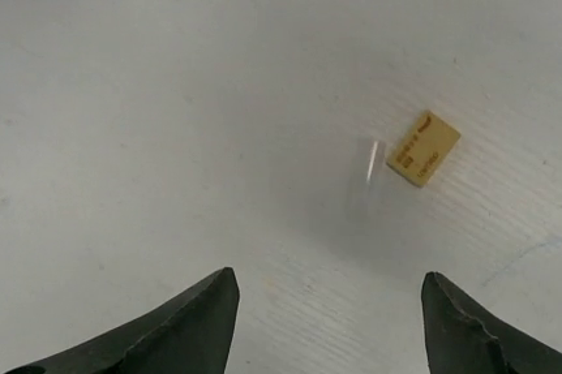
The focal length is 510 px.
**Question:** Estimate the camera's range to the small tan block @ column 429, row 141. Give it in millimetres. Return JSON.
**Answer:** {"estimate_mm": 249}

**Question:** Could you tell me how long the small tan block @ column 429, row 141 is in the real world? Give it in millimetres. Return JSON.
**Answer:** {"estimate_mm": 33}

**Question:** Is the small tan block @ column 429, row 141 small enough across to fit a 50 mm opening? Return JSON.
**Answer:** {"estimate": true}

